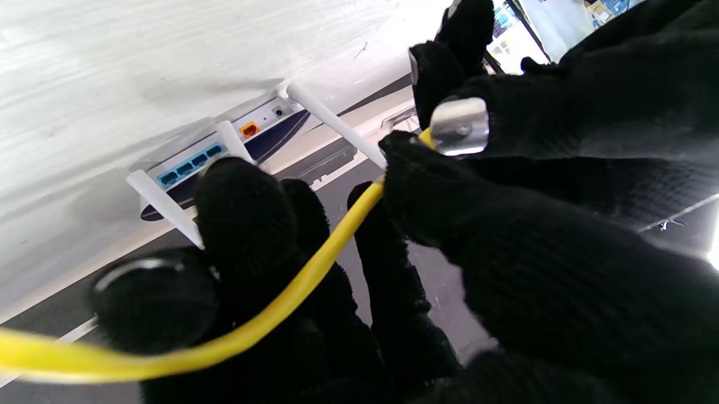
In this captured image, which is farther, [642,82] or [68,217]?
[68,217]

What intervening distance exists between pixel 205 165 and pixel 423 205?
0.239m

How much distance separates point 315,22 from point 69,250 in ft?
1.031

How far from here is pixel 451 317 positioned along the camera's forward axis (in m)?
0.600

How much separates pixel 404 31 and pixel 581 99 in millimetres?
377

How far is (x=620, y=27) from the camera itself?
0.116m

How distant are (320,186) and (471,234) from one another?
50.3cm

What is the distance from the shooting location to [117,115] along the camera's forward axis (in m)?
0.176

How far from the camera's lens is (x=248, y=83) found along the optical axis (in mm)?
245

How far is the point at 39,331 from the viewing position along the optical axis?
35.3cm

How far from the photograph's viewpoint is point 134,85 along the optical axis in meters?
0.165

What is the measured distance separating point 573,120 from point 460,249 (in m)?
0.045

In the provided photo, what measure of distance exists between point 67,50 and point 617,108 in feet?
0.622

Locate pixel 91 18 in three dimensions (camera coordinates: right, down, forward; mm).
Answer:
(-103, -72, 118)

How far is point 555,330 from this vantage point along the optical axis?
49 mm

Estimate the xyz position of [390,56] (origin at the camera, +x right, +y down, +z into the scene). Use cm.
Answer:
(5.3, -22.2, 46.4)

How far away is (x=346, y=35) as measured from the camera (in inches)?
11.41

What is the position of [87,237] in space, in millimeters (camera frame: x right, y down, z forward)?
(-263, 33, 297)

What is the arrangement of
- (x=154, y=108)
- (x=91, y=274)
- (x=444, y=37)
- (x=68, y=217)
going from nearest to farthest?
1. (x=444, y=37)
2. (x=154, y=108)
3. (x=68, y=217)
4. (x=91, y=274)

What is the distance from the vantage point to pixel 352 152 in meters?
0.607

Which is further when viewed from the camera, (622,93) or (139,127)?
(139,127)

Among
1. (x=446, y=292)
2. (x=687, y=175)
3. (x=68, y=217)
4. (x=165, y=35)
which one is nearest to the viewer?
(x=687, y=175)

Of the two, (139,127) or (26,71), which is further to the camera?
(139,127)
